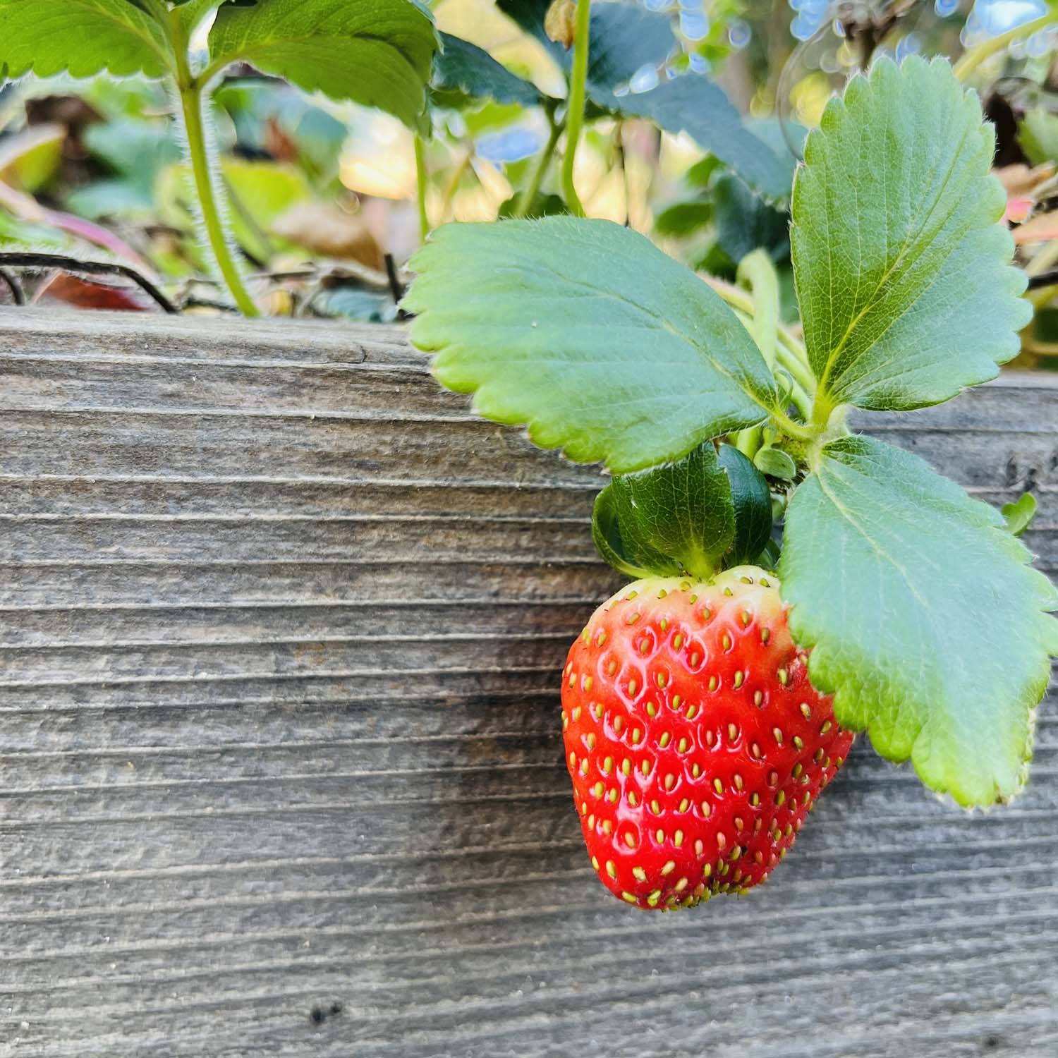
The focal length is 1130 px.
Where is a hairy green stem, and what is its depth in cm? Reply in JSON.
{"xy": [202, 166], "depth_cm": 17.4}
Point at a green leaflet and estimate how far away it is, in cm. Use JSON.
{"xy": [585, 341], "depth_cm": 11.9}
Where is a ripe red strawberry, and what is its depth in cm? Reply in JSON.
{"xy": [692, 738], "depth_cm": 13.3}
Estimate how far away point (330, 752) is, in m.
0.157
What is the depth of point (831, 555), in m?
0.118
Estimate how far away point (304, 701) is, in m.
0.155
